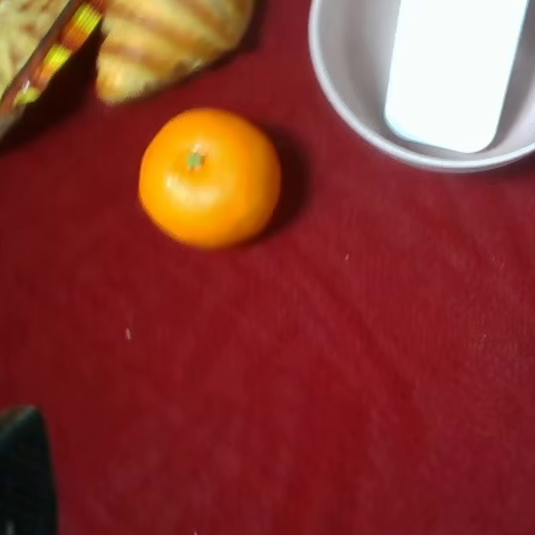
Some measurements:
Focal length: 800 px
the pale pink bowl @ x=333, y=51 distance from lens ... 42.9 cm
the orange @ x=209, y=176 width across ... 7.4 cm
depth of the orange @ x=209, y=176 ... 41.8 cm
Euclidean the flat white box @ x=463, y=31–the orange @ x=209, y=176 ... 15.1 cm
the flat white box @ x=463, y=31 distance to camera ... 41.8 cm
